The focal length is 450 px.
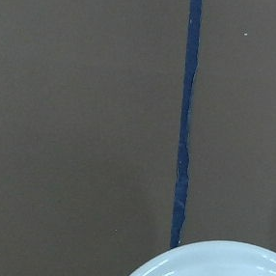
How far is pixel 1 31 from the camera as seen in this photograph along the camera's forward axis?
1.179 feet

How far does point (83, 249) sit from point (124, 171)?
0.06 meters

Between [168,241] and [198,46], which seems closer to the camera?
[168,241]

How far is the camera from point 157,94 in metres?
0.34

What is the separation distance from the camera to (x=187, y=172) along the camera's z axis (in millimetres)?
329

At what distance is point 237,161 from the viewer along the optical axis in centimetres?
32.8

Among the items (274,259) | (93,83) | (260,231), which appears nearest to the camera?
(274,259)

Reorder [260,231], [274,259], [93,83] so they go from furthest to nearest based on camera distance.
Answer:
[93,83] → [260,231] → [274,259]

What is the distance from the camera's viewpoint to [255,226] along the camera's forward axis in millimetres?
317

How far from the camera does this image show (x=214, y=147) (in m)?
0.33

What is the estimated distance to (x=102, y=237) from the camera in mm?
323

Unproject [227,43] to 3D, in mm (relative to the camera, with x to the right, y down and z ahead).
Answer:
(69, -73, 347)

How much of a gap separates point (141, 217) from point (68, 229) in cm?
5.2

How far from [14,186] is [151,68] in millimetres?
133

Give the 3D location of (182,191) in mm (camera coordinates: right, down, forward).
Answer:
(33, 39, 326)

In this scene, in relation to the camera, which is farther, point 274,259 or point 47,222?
point 47,222

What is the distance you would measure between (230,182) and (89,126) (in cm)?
11.2

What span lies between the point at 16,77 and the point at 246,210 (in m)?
0.20

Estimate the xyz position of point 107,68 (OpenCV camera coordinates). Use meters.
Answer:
(-0.022, -0.052, 0.349)

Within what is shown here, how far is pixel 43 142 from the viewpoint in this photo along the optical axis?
34.1 centimetres

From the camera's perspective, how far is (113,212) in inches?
12.85

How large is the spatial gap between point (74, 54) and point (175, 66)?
7.6cm

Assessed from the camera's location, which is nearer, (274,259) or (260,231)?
(274,259)
